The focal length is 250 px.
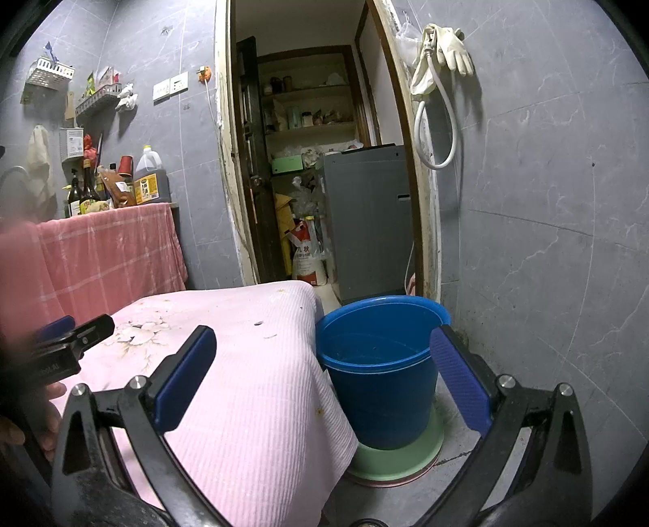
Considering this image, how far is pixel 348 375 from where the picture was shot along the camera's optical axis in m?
0.348

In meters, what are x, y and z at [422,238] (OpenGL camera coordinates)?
(0.405, 0.073, -0.930)

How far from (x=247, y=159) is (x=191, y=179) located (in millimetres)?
841

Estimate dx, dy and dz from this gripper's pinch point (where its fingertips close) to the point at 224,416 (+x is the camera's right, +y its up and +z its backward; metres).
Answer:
(-0.088, -0.110, -0.054)

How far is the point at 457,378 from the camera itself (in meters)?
0.076

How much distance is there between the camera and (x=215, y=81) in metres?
0.718

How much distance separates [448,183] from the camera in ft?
2.692

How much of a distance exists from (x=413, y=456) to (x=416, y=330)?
0.986 ft

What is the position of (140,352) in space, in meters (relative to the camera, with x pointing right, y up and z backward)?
(-0.250, -0.133, -0.264)

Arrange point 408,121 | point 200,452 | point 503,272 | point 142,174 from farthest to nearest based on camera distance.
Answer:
1. point 408,121
2. point 142,174
3. point 503,272
4. point 200,452

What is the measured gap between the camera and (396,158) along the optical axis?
46.38 inches

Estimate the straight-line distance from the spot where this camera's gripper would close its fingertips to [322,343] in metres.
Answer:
0.381

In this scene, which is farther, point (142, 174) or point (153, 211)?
point (142, 174)

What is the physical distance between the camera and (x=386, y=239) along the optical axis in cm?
126.0

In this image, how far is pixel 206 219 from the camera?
2.774 ft

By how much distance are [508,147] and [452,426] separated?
2.510 ft

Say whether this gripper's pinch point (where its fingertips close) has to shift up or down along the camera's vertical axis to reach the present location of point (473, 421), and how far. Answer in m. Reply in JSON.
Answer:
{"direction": "down", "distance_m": 0.019}

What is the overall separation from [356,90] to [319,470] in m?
2.320

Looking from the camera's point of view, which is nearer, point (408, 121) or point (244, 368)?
point (244, 368)

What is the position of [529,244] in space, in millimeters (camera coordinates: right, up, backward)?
(552, 33, -484)

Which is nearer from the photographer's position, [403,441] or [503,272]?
[403,441]

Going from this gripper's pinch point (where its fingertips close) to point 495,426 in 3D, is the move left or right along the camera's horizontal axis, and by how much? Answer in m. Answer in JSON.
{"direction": "right", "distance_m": 0.048}

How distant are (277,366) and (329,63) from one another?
2.461 m

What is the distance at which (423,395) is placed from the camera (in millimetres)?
372

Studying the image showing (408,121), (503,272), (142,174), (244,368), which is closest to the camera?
(244,368)

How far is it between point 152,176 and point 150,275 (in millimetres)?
376

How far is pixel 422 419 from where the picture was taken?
1.306ft
